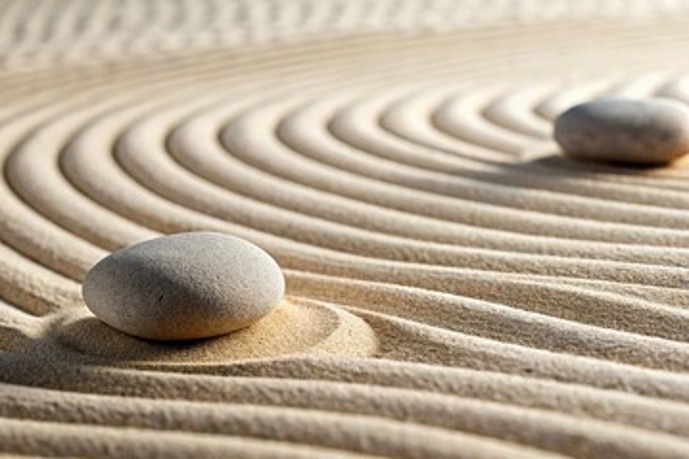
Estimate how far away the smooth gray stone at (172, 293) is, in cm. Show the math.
Opposite edges: (83, 302), (285, 276)
True size ≈ 5.0 cm
Size in pixels = √((285 − 83)² + (302 − 276)²) = 204 px
Focal length ≈ 1570 px
Distance from the camera = focal length × true size / size in pixels = 1570 × 5.0 / 204 = 38.5 cm
